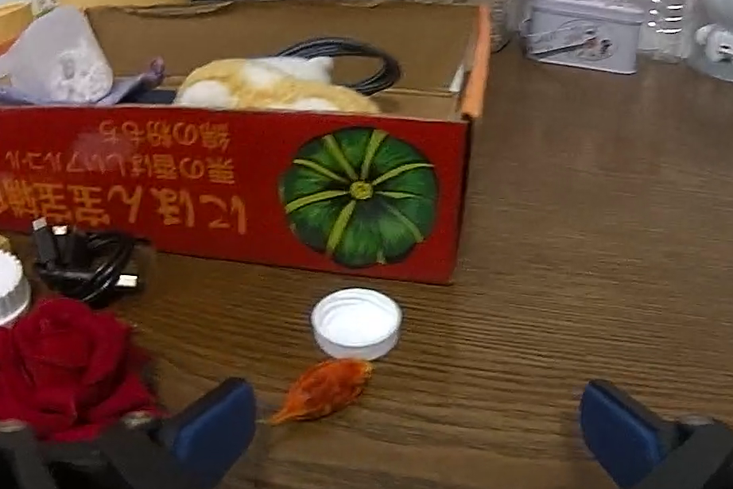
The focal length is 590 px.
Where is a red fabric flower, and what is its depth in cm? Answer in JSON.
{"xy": [68, 363], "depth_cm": 14.6}
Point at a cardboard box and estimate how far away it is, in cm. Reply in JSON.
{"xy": [271, 188], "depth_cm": 21.6}
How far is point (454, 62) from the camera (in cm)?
40.3
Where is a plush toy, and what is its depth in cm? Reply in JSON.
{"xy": [258, 83], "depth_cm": 23.5}
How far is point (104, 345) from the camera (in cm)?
15.7
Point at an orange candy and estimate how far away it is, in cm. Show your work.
Position in the image: (329, 386)
Endpoints: (280, 407), (372, 368)
Span in pixels = √((372 - 280)² + (407 - 368)²) = 100 px
True span ≈ 3.2 cm
Depth = focal length × true span / span in pixels = 590 × 3.2 / 100 = 18.9 cm
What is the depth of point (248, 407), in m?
0.121
